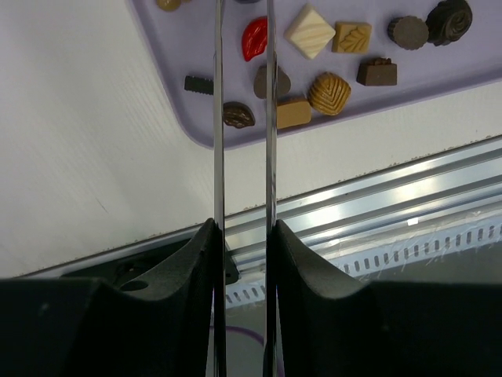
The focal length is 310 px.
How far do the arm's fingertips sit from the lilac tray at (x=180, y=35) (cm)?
about 15.2cm
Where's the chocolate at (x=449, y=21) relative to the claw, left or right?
right
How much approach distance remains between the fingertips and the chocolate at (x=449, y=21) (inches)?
about 5.2in
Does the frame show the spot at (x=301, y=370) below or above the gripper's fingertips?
below
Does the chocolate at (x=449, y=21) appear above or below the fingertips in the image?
above
